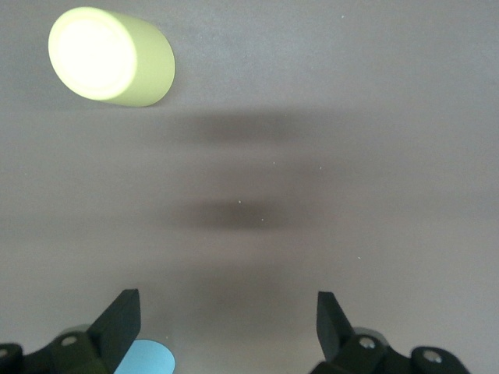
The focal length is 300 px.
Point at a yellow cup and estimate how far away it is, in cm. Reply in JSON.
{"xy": [109, 57], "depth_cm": 19.5}
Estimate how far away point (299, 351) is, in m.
0.391
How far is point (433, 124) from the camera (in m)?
0.301
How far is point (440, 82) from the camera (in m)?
0.288
